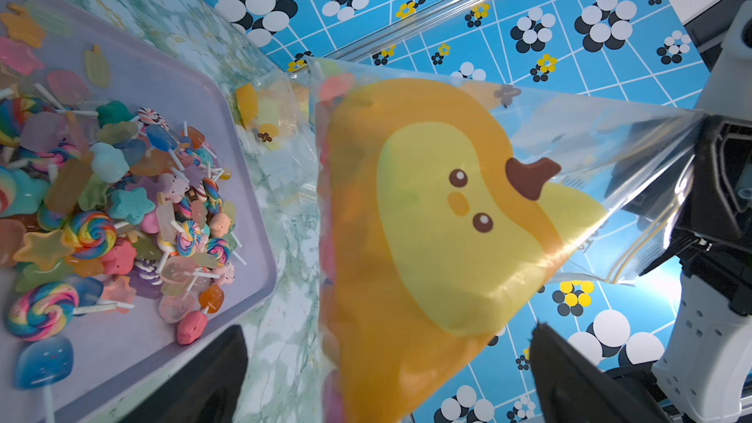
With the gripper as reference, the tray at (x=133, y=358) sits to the left.
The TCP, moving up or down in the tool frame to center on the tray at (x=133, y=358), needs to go 0.106 metres down.
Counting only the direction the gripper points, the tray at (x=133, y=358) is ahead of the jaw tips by 0.062 metres.
